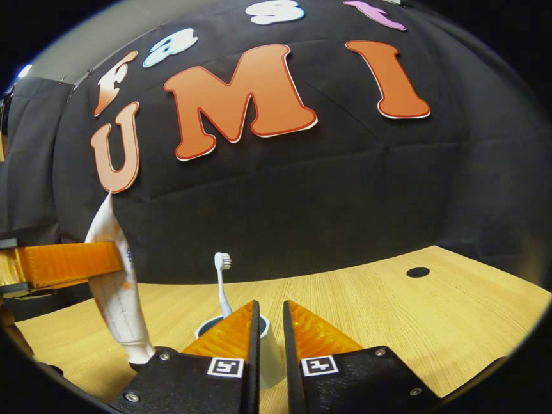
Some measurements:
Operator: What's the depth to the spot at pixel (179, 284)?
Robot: The depth is 21.2 inches.
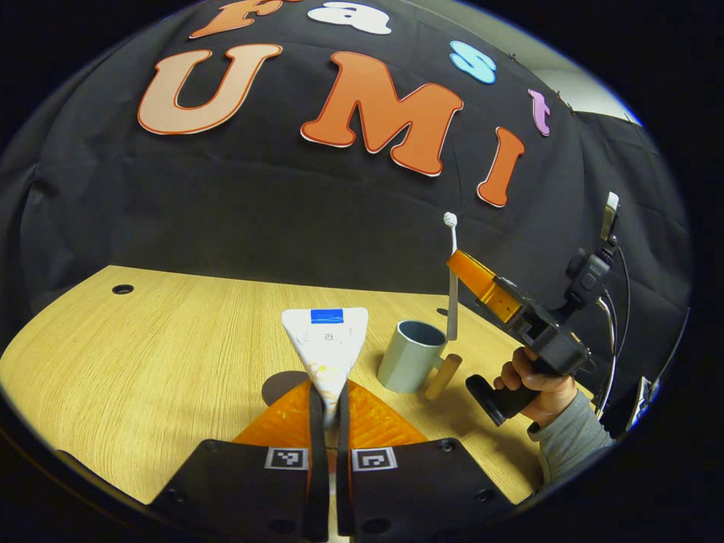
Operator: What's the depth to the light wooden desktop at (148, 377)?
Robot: The depth is 7.6 inches.
